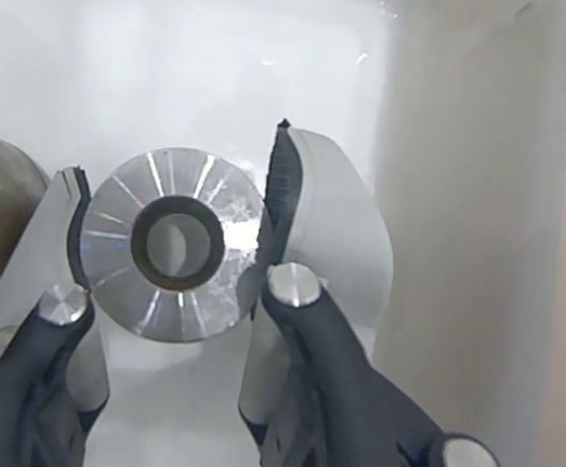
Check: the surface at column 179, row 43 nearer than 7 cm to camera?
no

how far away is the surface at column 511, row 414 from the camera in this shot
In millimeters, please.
Along the camera's viewing axis, the surface at column 511, row 414 is 100 mm out.

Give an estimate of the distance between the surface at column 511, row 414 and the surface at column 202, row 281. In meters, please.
Going straight from the surface at column 511, row 414 to the surface at column 202, row 281 covers 0.060 m.

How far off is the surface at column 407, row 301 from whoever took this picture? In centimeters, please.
The surface at column 407, row 301 lies at roughly 14.5 cm from the camera.

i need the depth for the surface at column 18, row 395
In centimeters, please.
The surface at column 18, row 395 appears at a camera distance of 7.1 cm.

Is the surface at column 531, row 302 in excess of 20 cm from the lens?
no

